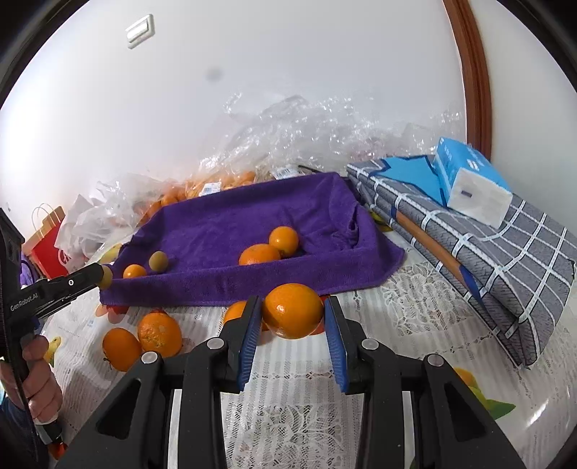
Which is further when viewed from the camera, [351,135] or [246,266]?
[351,135]

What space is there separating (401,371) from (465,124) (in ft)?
2.055

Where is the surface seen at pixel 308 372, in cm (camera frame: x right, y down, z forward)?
(1.1, 8.9, 13.8)

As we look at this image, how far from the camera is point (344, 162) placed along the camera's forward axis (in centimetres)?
37.1

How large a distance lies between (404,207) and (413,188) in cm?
6.2

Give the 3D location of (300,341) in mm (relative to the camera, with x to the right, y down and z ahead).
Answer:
(6, 74, 160)

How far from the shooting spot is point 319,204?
31.0 centimetres

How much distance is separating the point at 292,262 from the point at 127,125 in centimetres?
61.7

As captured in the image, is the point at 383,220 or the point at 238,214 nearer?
the point at 383,220

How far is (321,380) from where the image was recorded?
0.430ft

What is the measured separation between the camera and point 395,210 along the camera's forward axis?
0.227 m

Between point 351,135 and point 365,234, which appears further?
point 351,135

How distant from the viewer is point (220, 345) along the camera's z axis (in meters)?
0.075

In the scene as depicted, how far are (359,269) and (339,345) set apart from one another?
0.359ft

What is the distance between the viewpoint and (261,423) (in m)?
0.109

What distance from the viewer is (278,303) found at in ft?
0.365

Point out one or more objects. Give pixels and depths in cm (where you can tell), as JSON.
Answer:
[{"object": "folded grey checked cloth", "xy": [487, 253]}, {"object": "blue tissue pack", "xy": [469, 180], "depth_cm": 18.3}, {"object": "towel", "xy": [252, 231], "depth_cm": 29.6}, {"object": "red paper bag", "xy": [51, 245]}]

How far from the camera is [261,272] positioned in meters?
0.185
